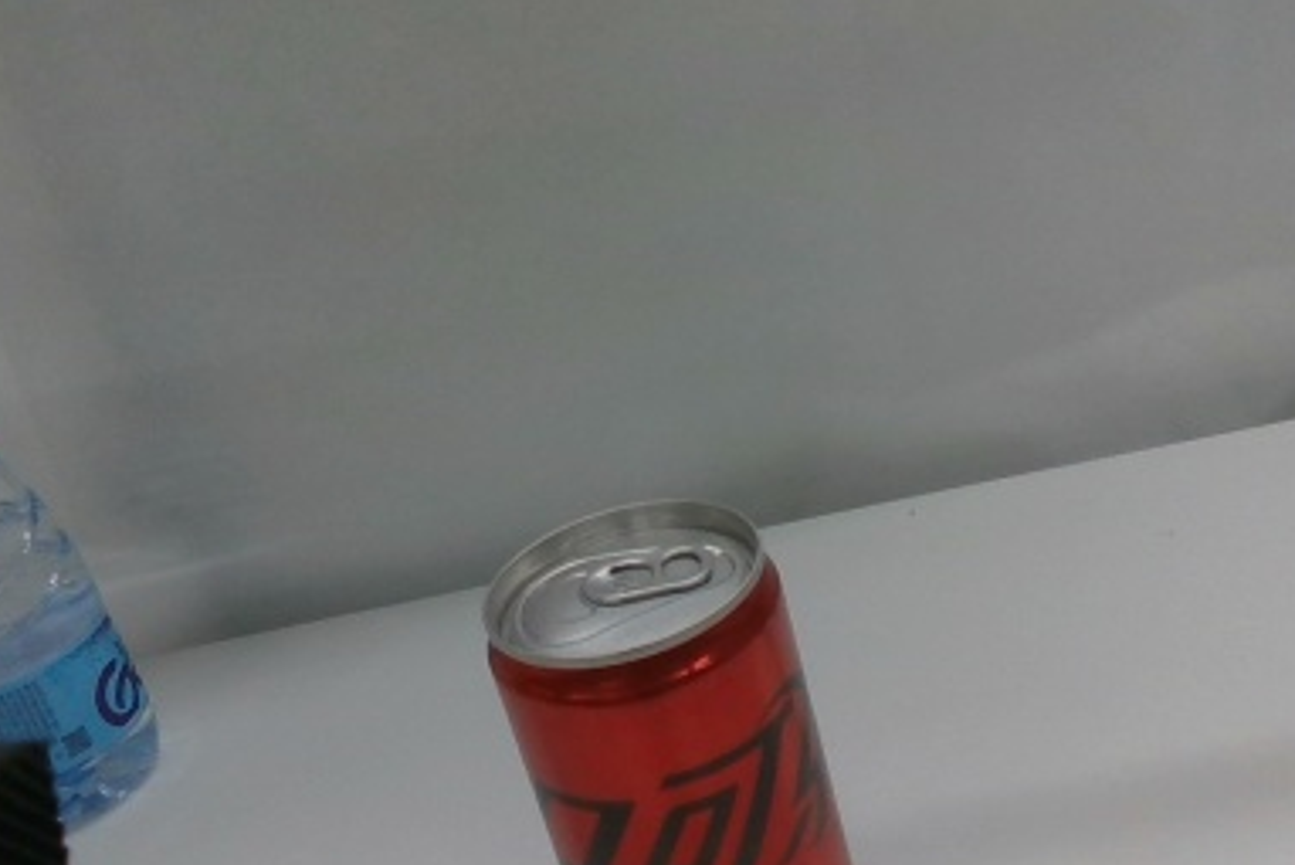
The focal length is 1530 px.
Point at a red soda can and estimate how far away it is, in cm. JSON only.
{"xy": [686, 771], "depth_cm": 26.0}
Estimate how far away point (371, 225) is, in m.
0.573
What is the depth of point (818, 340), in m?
0.599
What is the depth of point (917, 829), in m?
0.422
